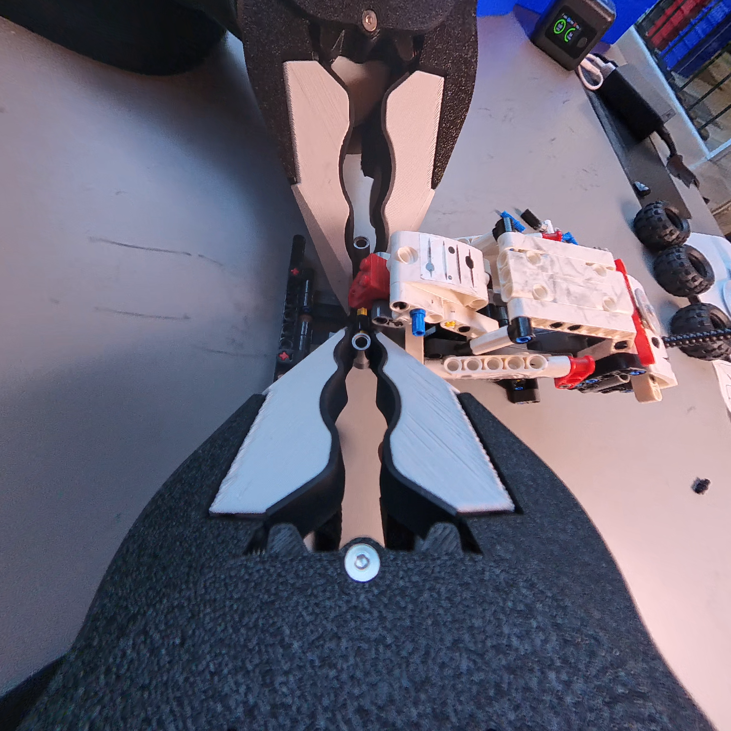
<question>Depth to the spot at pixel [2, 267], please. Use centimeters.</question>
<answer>Close to 13.1 centimeters.</answer>
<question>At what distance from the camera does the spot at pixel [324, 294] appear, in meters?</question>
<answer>Somewhere near 0.179 meters.</answer>
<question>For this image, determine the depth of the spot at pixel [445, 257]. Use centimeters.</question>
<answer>The depth is 11.8 centimeters.</answer>
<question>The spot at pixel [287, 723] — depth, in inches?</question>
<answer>It's 1.4 inches away.</answer>
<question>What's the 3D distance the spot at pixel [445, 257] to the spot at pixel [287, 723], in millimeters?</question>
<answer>Roughly 124 millimeters in a straight line.</answer>
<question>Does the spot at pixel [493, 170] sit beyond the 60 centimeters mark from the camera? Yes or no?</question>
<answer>No.</answer>
